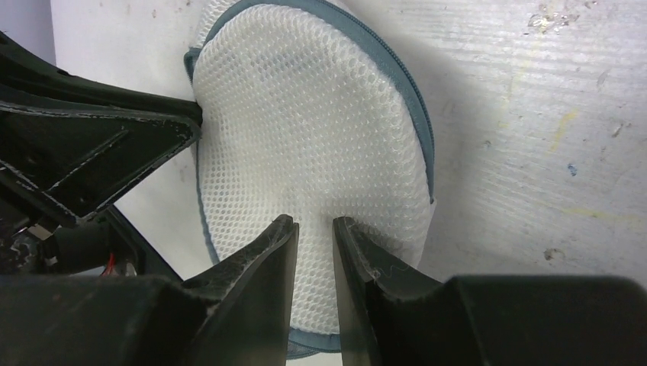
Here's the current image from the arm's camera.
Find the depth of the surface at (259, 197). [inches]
7.3

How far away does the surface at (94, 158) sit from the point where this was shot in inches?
6.7

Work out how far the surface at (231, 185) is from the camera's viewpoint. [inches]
7.7

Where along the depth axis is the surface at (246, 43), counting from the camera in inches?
5.8

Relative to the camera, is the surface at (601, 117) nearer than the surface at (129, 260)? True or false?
True

